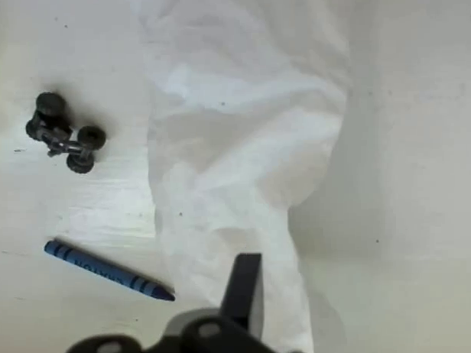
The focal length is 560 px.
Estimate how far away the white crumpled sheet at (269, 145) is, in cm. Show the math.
Real size ≈ 8.2 cm
Opposite edges: (148, 161), (339, 136)
Apparent size = √((339 - 148)² + (161 - 136)²) = 193 px
Distance from the camera = focal length × real size / apparent size = 560 × 8.2 / 193 = 23.8 cm
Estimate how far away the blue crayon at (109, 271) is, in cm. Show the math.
Real size ≈ 8.6 cm
Opposite edges: (45, 245), (174, 297)
Apparent size = √((174 - 45)² + (297 - 245)²) = 139 px
Distance from the camera = focal length × real size / apparent size = 560 × 8.6 / 139 = 34.6 cm
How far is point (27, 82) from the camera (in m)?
0.29
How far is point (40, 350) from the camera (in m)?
0.42
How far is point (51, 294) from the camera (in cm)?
38.0
